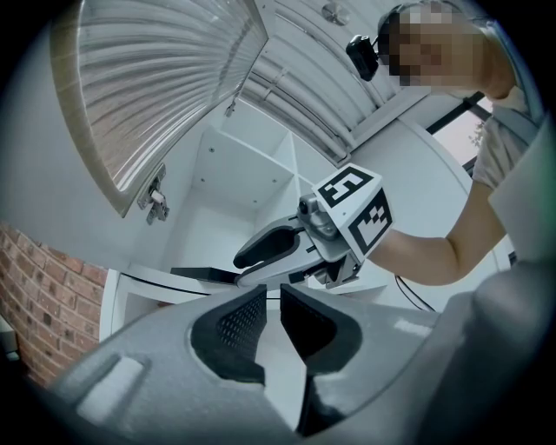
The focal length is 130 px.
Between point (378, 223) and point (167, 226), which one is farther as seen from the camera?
point (167, 226)

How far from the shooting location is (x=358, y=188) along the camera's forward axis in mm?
109

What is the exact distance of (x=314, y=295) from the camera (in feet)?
0.278

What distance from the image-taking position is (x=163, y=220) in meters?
0.173

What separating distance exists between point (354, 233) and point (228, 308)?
0.109m

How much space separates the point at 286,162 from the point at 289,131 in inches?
8.44

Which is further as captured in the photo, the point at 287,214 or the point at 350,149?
the point at 350,149

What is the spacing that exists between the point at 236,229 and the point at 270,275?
35.3 centimetres

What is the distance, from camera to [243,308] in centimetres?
6.9

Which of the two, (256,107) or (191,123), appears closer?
(191,123)

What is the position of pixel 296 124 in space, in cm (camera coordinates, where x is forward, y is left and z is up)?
(103.2, -18.2, 87.7)

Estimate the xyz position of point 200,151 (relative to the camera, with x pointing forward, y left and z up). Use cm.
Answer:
(29.8, 20.4, 18.5)

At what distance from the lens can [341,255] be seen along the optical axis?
0.112 meters

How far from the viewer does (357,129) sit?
124.2 centimetres

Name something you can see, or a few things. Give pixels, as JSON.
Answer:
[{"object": "brick wall", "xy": [43, 295]}]

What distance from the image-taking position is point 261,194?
1.467ft

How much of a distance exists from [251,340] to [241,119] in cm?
67.3

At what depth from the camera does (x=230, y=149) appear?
30.2 cm
